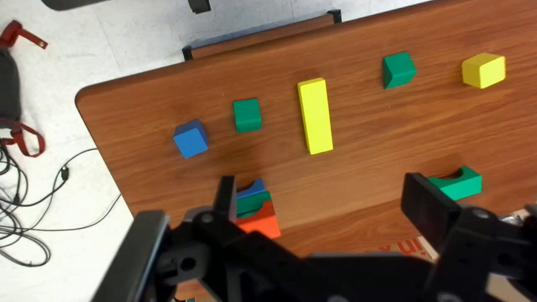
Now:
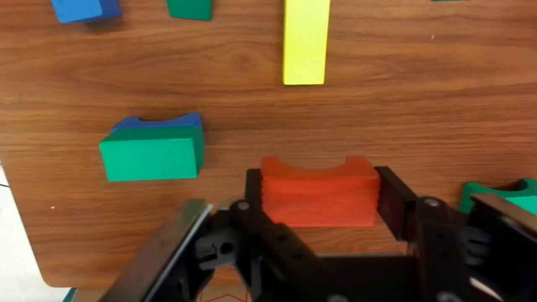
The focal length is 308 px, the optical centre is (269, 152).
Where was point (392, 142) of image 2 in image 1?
[378, 166]
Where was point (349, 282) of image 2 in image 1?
on the gripper
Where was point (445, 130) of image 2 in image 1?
[408, 152]
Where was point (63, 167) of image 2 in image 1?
hidden
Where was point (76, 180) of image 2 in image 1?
hidden
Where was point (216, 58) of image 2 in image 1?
[266, 147]
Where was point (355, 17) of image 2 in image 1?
[343, 107]
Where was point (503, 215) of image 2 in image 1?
on the gripper
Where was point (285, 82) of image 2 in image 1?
[311, 153]
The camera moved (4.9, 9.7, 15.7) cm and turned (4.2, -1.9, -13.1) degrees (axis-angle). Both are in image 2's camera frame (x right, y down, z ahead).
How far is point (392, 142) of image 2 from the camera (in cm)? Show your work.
In image 1: (378, 166)
Lens distortion: small
With the camera's turn undone = (378, 166) rotated by (-4.2, 1.9, 13.1) degrees = (382, 215)
Shift in y = 215 - 142 = 73 px
Pixels from centre = 215 - 152 = 63 px
Depth = (focal length × move down - pixels from centre × move ahead) / shift = (308 × 9.7 - 63 × 15.7) / 73 = (2987.6 - 989.1) / 73 = 1998.5 / 73 = 27.4 cm
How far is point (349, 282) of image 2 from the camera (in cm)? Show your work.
In image 1: it moves with the camera, so can't triangulate
Depth by eye ≈ 8.3 cm
